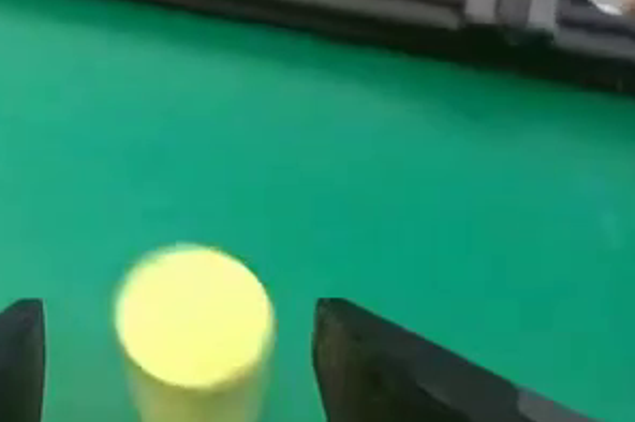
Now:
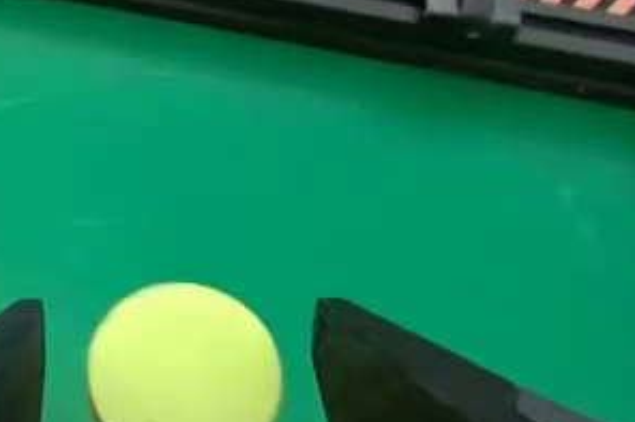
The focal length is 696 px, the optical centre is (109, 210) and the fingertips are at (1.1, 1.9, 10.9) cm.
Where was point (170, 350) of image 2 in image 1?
[185, 302]
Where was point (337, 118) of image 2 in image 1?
[378, 117]
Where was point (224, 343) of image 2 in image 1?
[230, 299]
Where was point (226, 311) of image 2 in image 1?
[232, 274]
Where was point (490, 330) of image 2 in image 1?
[503, 313]
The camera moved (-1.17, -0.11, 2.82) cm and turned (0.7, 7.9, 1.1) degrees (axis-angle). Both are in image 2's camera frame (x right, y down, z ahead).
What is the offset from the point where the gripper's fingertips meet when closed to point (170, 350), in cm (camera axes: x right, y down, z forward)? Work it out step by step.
Same point in image 1: (185, 302)
Lens distortion: small
With the camera's turn undone = (185, 302) rotated by (-0.7, -7.9, -1.1) degrees = (91, 310)
Disparity in x = 91 - 170 = -79 px
Pixels from centre = 91 - 109 = -18 px
Depth = (focal length · move right - pixels from centre · move ahead) / disparity = (696 · (-1.17) - (-18) · 2.82) / (-79) = (-814.32 - (-50.76)) / (-79) = -763.56 / (-79) = 9.7 cm
Right of the camera = (x - centre x) · depth / focal length = (170 - 109) · 9.7 / 696 = 0.9 cm
Down from the camera = (y - centre y) · depth / focal length = (350 - 210) · 9.7 / 696 = 2.0 cm
From the fingertips = (right, down, depth) - fingertips = (0.9, 2.0, 9.7) - (1.1, 1.9, 10.9) = (-0.2, 0.1, -1.2) cm
Between the fingers? yes
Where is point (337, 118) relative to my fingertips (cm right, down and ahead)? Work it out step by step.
Same point in image 1: (378, 117)
Lens distortion: small
With the camera's turn undone = (378, 117) rotated by (-0.7, -7.9, -1.1) degrees = (271, 125)
Disparity in x = 271 - 337 = -66 px
Pixels from centre = 271 - 109 = 162 px
Depth = (focal length · move right - pixels from centre · move ahead) / disparity = (696 · (-1.17) - 162 · 2.82) / (-66) = (-814.32 - 456.84) / (-66) = -1271.16 / (-66) = 19.3 cm
Right of the camera = (x - centre x) · depth / focal length = (337 - 109) · 19.3 / 696 = 6.3 cm
Down from the camera = (y - centre y) · depth / focal length = (118 - 210) · 19.3 / 696 = -2.6 cm
From the fingertips = (right, down, depth) - fingertips = (6.3, -2.6, 19.3) - (1.1, 1.9, 10.9) = (5.2, -4.5, 8.4) cm
Between the fingers? no
